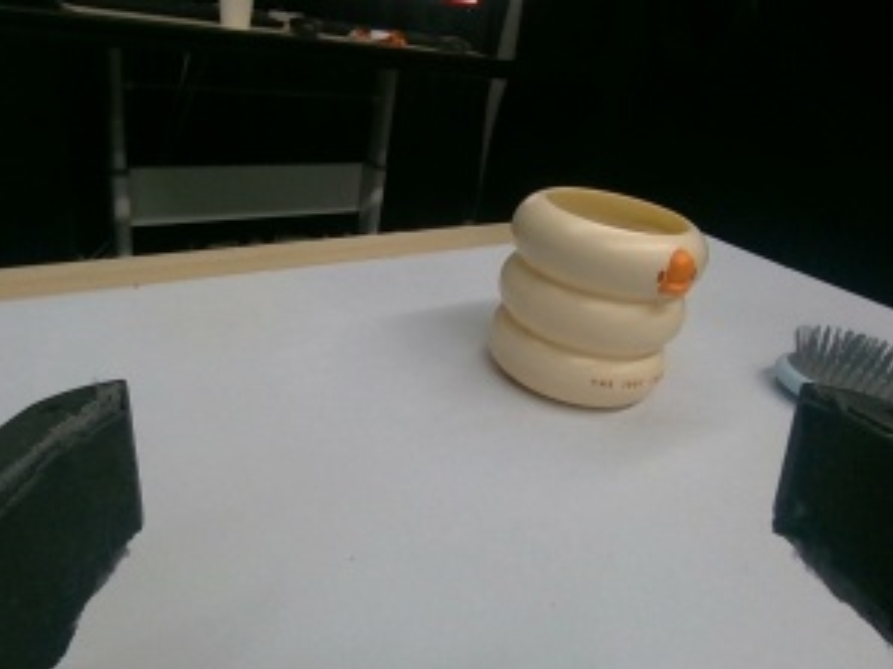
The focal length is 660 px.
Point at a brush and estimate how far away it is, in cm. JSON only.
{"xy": [840, 357], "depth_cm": 40.2}
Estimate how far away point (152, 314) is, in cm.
38.2
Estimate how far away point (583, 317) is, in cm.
32.9
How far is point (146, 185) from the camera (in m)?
1.61
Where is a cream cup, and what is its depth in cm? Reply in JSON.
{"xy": [598, 323], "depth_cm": 32.8}
